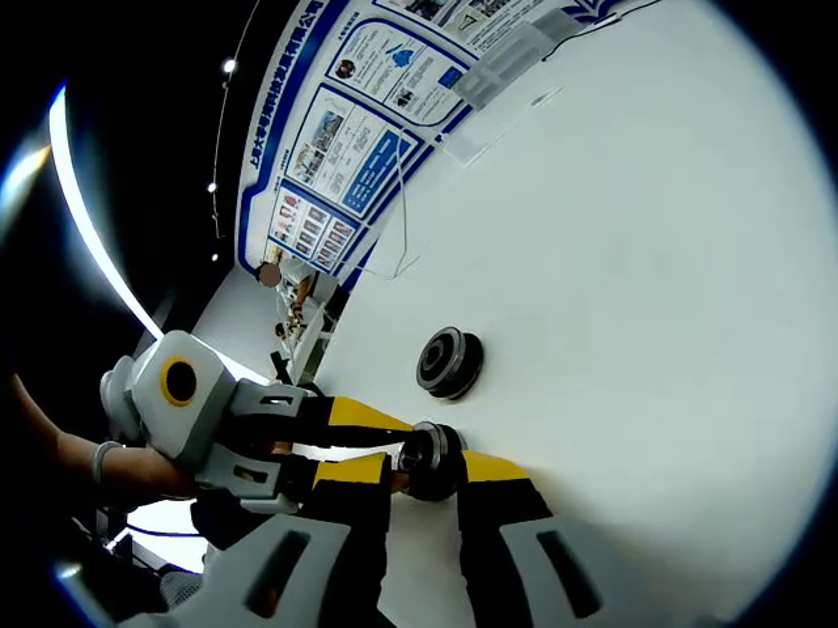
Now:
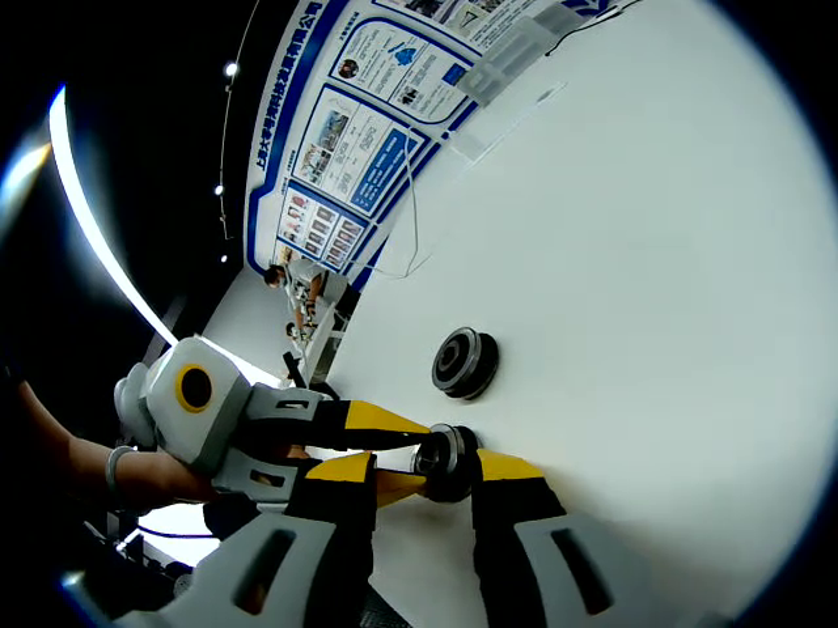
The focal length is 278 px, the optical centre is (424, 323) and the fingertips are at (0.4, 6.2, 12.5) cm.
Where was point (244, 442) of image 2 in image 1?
[228, 438]
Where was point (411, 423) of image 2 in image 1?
[395, 420]
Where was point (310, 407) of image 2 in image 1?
[294, 403]
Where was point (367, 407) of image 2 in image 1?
[350, 404]
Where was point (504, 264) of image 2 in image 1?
[491, 265]
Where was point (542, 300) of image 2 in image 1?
[528, 300]
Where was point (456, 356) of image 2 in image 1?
[440, 355]
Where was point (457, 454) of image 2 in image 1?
[440, 452]
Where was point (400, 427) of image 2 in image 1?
[383, 424]
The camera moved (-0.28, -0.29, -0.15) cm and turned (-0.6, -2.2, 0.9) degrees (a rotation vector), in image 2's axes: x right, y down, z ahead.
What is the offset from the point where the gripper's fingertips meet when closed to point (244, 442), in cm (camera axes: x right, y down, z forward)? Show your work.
Same point in image 1: (228, 438)
Lens distortion: too large to triangulate
Depth by eye ≈ 13.6 cm
Right of the camera ≈ -11.3 cm
Down from the camera ≈ 7.5 cm
Offset = (right, down, depth) − fingertips = (-11.3, 7.5, 13.6) − (0.4, 6.2, 12.5) = (-11.7, 1.3, 1.1) cm
Between the fingers? no
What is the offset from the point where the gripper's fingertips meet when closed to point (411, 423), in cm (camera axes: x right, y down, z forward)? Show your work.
Same point in image 1: (395, 420)
Lens distortion: small
Without the rotation = (395, 420) rotated by (0.6, 2.2, -0.9) degrees = (407, 417)
Disparity in y = 417 − 423 = -6 px, too small to triangulate
Depth by eye ≈ 14.1 cm
Right of the camera ≈ -0.7 cm
Down from the camera ≈ 5.3 cm
Offset = (right, down, depth) − fingertips = (-0.7, 5.3, 14.1) − (0.4, 6.2, 12.5) = (-1.1, -0.9, 1.6) cm
Between the fingers? no
